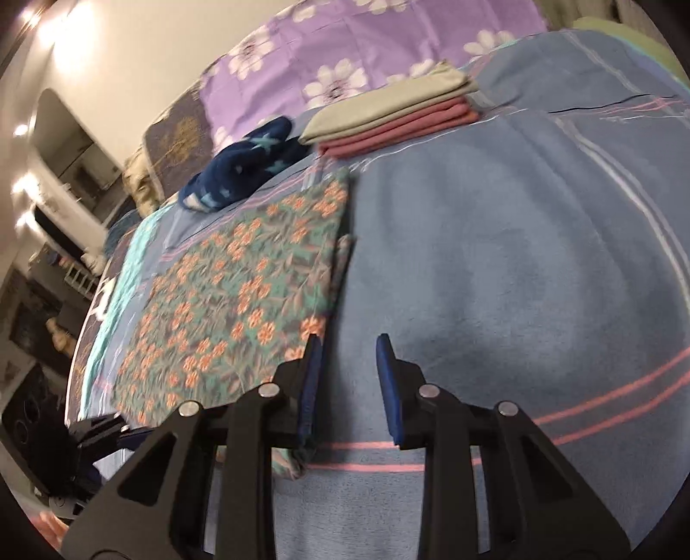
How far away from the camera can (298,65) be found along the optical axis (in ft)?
2.44

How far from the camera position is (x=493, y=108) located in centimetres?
24.1

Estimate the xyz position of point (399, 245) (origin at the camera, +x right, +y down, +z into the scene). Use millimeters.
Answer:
(41, -21, 194)

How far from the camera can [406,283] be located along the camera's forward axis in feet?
0.57

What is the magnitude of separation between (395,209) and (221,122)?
3.652ft

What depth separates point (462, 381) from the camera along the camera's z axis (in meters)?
0.12

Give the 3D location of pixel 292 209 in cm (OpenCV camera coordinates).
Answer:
(-6.1, -7.6, 29.7)

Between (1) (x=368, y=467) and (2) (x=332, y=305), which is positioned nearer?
(1) (x=368, y=467)

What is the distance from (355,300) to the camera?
190 mm

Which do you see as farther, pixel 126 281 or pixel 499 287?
pixel 126 281

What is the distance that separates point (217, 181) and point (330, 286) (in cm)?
34.6

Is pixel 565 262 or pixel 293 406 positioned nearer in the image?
pixel 293 406

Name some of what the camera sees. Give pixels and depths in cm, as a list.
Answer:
- flowered cloth [228,293]: 26.8 cm
- blue blanket [518,258]: 13.5 cm

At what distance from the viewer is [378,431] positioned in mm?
128

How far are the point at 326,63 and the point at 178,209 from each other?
73.5 cm

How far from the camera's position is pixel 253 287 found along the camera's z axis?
0.805 ft

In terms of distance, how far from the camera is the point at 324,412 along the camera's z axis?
0.15 m

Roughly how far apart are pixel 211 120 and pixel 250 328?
1.18 metres
